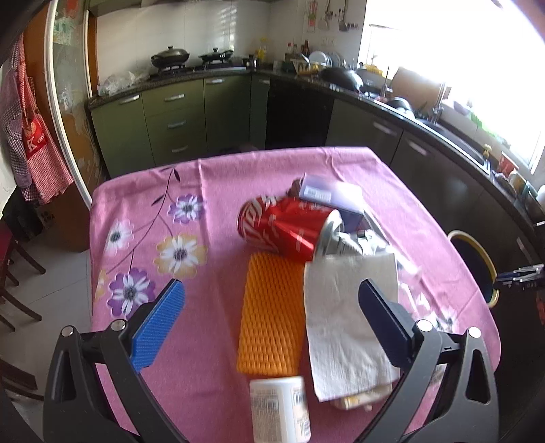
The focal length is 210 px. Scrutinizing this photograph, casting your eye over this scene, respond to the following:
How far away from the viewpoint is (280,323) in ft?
0.590

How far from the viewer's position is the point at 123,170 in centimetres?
133.9

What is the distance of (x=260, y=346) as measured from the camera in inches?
6.42

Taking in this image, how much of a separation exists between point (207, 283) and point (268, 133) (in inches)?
59.38

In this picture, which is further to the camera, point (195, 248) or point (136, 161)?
point (136, 161)

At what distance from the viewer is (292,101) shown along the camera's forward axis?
46.00 inches

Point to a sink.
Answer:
(451,136)

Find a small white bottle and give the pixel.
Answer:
[279, 405]

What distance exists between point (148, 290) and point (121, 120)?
150.7cm

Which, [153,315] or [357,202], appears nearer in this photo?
[153,315]

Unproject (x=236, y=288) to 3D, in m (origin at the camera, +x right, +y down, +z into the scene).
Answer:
(-0.039, 0.074, 0.229)

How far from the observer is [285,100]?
1213 mm

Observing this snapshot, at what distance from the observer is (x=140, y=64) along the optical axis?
1.150 m

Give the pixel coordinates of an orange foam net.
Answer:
(270, 317)

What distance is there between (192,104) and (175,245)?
4.892ft

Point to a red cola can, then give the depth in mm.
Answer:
[282,226], 201 mm

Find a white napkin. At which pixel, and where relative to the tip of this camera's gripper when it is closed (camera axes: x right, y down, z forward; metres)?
(347, 320), offset (0.070, 0.053, 0.035)

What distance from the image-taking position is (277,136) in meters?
1.464

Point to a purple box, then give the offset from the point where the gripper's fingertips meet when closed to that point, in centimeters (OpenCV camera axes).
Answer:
(330, 196), offset (6.9, -6.6, 10.1)

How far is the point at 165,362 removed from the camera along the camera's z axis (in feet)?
0.522

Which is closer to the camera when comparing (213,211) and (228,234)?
(228,234)

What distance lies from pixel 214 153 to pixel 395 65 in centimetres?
164.4

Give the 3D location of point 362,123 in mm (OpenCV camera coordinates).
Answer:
(431, -464, 830)
